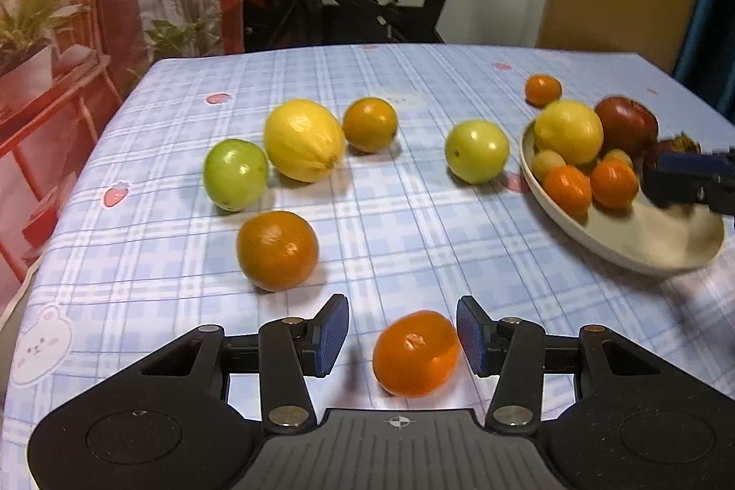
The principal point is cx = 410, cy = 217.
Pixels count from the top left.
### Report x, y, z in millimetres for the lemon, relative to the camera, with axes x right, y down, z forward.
(-59, -44, 217)

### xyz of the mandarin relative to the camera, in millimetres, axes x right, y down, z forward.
(4, 53, 139)

